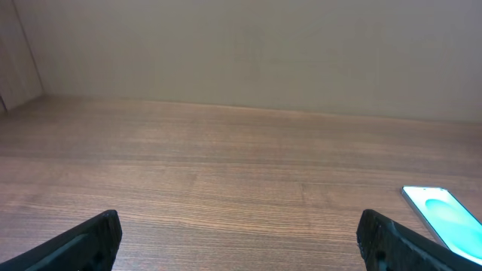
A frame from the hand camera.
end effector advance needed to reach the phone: 162 mm
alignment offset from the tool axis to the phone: 280 mm to the right, 174 mm down
